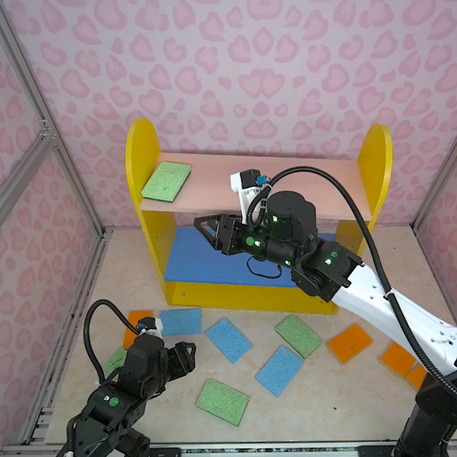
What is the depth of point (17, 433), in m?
0.841
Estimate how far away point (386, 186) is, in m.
0.636
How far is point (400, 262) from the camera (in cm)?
113.5
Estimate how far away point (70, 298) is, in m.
1.089
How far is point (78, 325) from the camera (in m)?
1.004
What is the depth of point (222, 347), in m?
0.923
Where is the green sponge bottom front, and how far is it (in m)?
(214, 398), 0.830 m
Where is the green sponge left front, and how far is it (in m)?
(167, 182), 0.727 m
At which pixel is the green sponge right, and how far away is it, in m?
(291, 328), 0.948 m
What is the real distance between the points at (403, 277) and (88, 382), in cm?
99.3
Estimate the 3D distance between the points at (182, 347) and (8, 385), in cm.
45.5
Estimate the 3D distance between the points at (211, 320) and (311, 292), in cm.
53.6
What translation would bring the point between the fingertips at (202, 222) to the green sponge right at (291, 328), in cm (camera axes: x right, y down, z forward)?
22.0, 27.3, 31.0
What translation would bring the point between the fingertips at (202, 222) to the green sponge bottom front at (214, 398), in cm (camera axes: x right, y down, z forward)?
1.0, 42.1, 19.2
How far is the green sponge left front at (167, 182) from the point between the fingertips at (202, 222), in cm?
15.7
